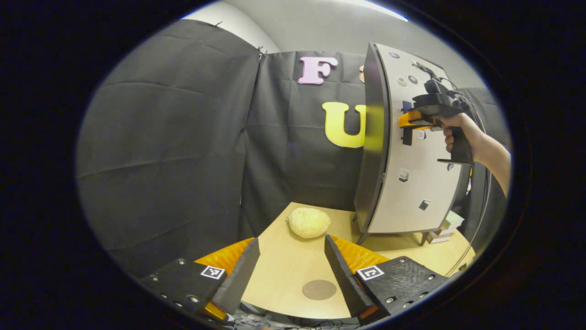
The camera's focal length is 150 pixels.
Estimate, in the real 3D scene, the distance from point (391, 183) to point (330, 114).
Approximately 24.7 inches
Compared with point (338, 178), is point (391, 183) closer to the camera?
Yes
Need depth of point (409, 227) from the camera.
Approximately 15.2 inches
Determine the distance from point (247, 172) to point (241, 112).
Approximately 17.9 inches
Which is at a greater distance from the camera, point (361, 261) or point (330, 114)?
Point (330, 114)
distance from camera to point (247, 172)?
Approximately 37.4 inches
